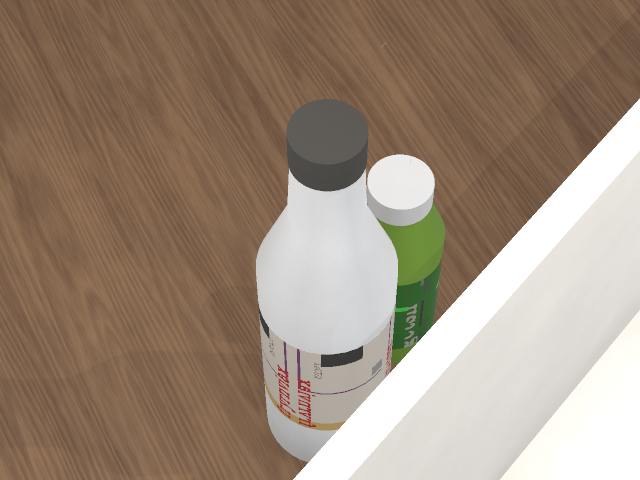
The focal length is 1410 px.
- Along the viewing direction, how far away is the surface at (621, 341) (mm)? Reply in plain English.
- 727 mm or so.
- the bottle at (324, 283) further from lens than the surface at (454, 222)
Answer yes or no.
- no
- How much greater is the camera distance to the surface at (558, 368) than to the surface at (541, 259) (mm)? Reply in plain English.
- The surface at (558, 368) is farther by 145 mm.
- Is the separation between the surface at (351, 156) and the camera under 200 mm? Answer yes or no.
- no
